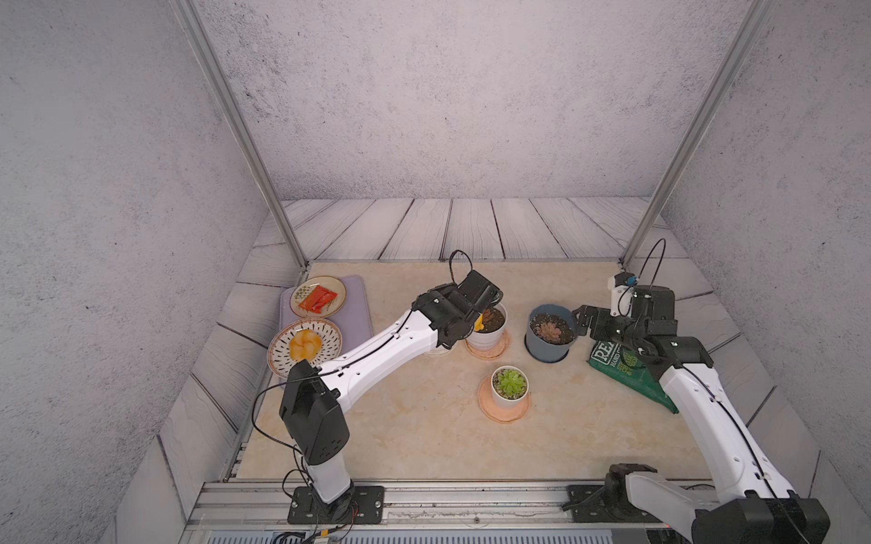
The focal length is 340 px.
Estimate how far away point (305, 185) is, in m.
1.043
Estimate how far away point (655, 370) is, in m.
0.542
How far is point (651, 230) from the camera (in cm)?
113.3
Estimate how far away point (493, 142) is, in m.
0.946
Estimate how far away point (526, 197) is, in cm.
107.1
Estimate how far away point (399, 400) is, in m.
0.909
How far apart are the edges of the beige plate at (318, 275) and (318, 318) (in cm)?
15.1
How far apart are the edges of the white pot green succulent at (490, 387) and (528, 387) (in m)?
0.093
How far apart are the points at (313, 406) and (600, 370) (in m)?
0.788
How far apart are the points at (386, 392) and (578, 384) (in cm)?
52.2
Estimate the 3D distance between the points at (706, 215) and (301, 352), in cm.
114.3
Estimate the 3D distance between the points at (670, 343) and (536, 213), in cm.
67.0
